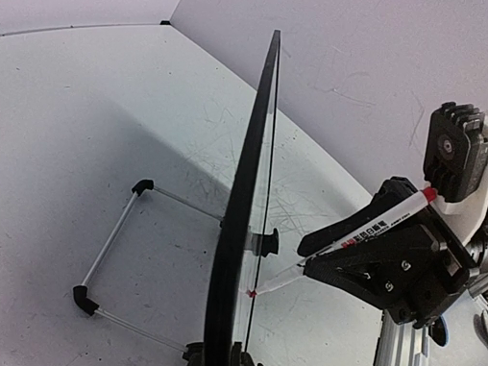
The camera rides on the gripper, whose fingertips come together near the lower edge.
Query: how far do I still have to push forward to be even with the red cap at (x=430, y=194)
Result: Approx. 8.7 centimeters.
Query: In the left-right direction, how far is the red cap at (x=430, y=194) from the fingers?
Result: It's 11.9 centimeters right.
